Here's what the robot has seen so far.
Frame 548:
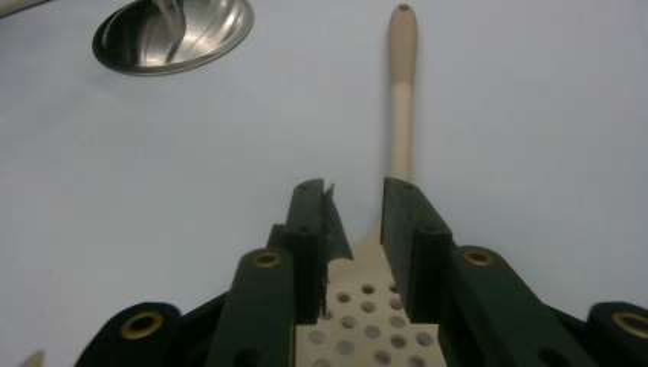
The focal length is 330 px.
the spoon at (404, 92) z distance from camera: 23.3 cm.
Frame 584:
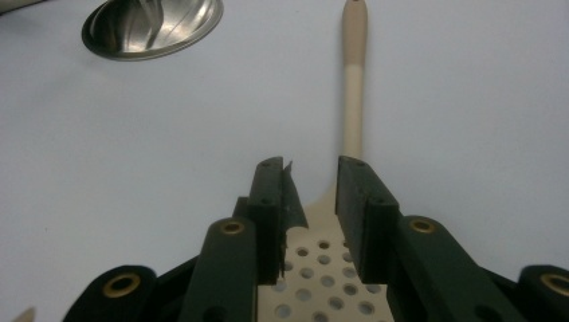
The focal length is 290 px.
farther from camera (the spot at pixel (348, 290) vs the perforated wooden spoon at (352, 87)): The perforated wooden spoon at (352, 87).
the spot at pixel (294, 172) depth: 19.6 cm.
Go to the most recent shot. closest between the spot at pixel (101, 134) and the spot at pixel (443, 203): The spot at pixel (443, 203).
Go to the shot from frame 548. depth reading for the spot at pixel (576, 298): 15.9 cm.
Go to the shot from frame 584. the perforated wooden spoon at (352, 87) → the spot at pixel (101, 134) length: 19.8 cm.
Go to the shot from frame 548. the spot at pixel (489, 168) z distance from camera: 20.5 cm.
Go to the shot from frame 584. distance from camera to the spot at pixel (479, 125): 20.8 cm.
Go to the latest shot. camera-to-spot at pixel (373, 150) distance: 20.2 cm.
